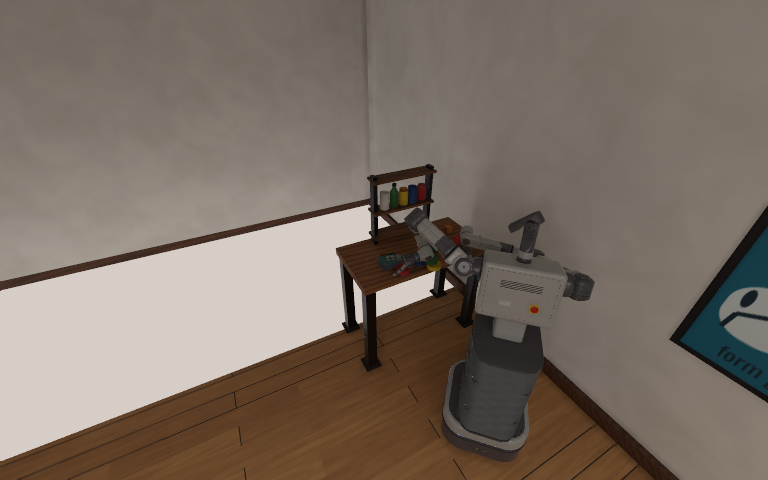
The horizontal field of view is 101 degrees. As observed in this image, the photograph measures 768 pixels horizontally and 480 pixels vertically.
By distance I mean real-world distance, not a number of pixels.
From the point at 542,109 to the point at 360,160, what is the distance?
265.2 cm

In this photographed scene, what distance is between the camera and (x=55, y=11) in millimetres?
2416

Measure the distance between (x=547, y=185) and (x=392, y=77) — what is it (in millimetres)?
2047

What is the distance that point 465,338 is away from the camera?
2623mm

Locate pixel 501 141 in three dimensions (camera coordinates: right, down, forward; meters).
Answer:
(0.811, -0.680, 2.211)

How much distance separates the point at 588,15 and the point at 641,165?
0.766 m

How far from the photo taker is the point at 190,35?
9.297 feet

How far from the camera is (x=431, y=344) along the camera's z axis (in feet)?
8.444

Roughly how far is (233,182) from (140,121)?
963mm

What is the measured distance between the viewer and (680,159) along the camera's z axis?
1371 mm

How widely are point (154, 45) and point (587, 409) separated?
4.369m

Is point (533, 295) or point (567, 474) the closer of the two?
point (533, 295)

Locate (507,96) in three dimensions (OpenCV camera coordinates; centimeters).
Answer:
(79.9, -92.9, 207.3)

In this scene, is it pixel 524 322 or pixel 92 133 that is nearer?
pixel 524 322

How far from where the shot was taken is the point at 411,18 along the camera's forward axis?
2.741m

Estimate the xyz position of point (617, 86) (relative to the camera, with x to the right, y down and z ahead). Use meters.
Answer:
(1.101, -0.723, 1.510)

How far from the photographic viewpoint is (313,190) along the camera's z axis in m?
4.108

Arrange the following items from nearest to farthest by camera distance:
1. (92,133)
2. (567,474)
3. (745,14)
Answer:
(745,14) < (567,474) < (92,133)

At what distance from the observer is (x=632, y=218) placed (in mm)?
1597

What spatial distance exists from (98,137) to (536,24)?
3603 millimetres

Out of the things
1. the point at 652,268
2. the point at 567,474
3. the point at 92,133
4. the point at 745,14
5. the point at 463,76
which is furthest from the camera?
the point at 92,133

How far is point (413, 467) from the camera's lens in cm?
185.2

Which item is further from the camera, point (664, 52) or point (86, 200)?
point (86, 200)
